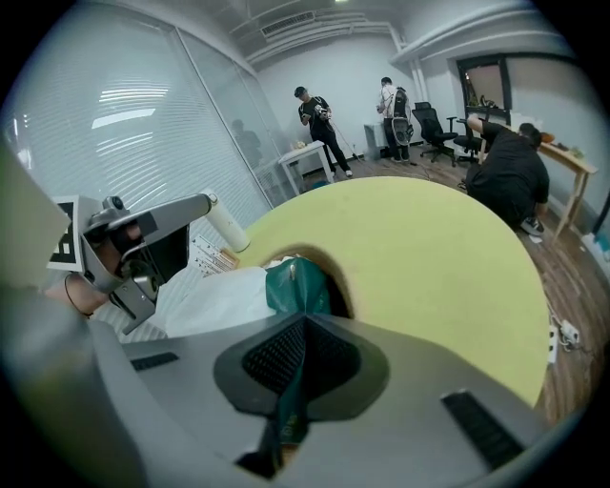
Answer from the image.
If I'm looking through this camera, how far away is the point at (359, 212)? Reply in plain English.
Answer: From the viewpoint of this photo, the point at (359, 212) is 34.9 cm away.
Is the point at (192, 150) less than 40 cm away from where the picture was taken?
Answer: No
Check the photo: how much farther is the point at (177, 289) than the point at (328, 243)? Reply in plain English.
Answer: The depth of the point at (177, 289) minus the depth of the point at (328, 243) comes out to 7.7 cm.
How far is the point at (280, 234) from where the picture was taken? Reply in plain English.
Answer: In camera coordinates, the point at (280, 234) has a depth of 41.5 cm.
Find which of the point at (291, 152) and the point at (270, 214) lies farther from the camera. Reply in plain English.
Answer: Of the pair the point at (291, 152) and the point at (270, 214), the one farther out is the point at (291, 152).
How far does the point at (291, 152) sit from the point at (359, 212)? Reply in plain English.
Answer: The distance separating the point at (359, 212) and the point at (291, 152) is roughly 201.6 cm.
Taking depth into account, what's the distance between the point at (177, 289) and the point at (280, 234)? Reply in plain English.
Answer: The actual distance between the point at (177, 289) and the point at (280, 234) is close to 41.7 cm.
